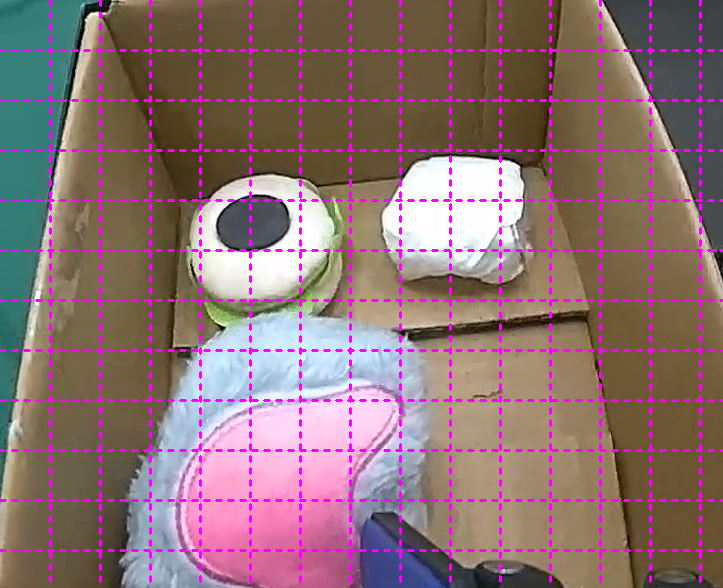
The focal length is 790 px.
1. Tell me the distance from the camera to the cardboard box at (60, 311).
173 millimetres
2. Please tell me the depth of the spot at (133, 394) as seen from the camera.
218 millimetres
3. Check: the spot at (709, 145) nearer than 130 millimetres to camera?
no
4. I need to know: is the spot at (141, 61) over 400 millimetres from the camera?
no
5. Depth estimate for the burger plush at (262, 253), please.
248 millimetres
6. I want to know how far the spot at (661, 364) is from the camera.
200 millimetres
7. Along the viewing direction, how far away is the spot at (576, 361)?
258 millimetres
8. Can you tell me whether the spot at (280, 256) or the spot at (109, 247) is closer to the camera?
the spot at (109, 247)
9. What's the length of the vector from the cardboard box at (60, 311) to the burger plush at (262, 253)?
85 millimetres
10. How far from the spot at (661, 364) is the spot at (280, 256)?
120 millimetres
